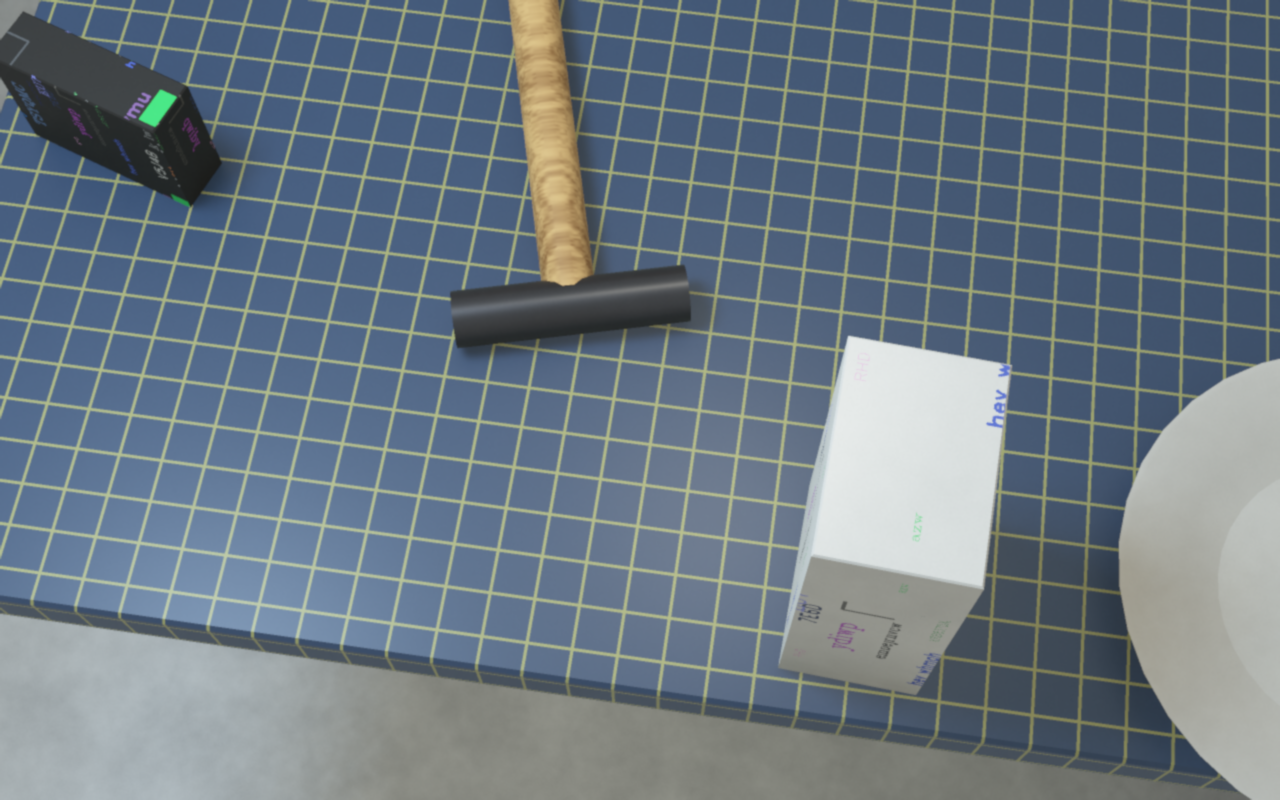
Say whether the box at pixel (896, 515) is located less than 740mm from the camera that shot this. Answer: Yes
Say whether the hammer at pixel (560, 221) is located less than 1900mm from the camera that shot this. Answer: Yes
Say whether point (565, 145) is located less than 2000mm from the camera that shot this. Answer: Yes
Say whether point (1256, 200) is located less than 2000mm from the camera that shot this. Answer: Yes
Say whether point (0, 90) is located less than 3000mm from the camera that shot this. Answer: Yes
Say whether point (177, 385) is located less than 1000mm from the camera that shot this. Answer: Yes
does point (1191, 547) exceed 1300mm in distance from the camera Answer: No
